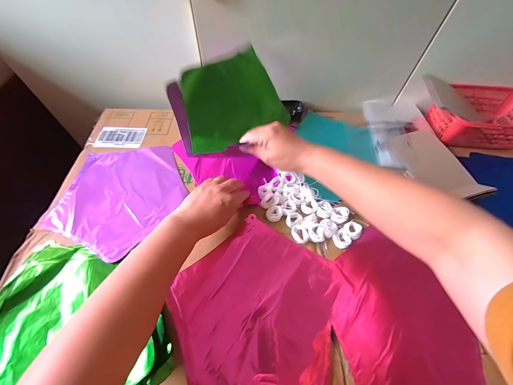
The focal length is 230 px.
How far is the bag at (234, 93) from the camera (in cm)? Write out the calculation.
Endpoints: (192, 148), (288, 111)
Real size: about 19.8 cm
Size in the image = sqrt((288 - 192)^2 + (148 - 111)^2) = 103 px
Distance = focal length * real size / size in the image = 230 * 19.8 / 103 = 44.2 cm
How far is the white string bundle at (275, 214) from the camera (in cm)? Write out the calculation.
Endpoints: (265, 213), (283, 213)
Real size: about 3.1 cm
Size in the image = 283 - 265 = 18 px
Distance = focal length * real size / size in the image = 230 * 3.1 / 18 = 39.6 cm
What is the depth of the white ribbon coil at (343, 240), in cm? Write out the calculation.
Endpoints: (335, 233), (347, 247)
Real size: about 3.1 cm
Size in the image = sqrt((347 - 335)^2 + (247 - 233)^2) = 18 px
Distance = focal length * real size / size in the image = 230 * 3.1 / 18 = 39.6 cm
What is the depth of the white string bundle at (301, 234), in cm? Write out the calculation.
Endpoints: (300, 224), (300, 244)
Real size: about 3.3 cm
Size in the image = 244 - 224 = 20 px
Distance = focal length * real size / size in the image = 230 * 3.3 / 20 = 38.0 cm
